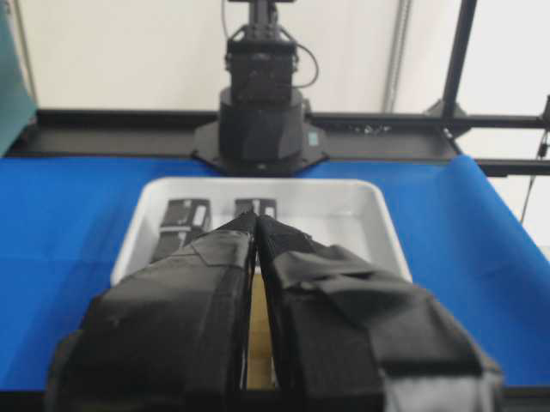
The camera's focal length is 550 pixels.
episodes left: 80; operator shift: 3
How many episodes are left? 80 episodes
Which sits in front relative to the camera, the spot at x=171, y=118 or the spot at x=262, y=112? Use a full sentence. Depth-wise, of the spot at x=171, y=118 and the spot at x=262, y=112, the nearer is the spot at x=262, y=112.
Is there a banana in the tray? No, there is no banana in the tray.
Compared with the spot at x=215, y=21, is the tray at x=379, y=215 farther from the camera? no
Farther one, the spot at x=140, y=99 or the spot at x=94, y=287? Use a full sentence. Between the spot at x=140, y=99 and the spot at x=94, y=287, the greater distance from the camera belongs to the spot at x=140, y=99.
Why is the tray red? The tray isn't red; it's white.
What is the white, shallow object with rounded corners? A tray
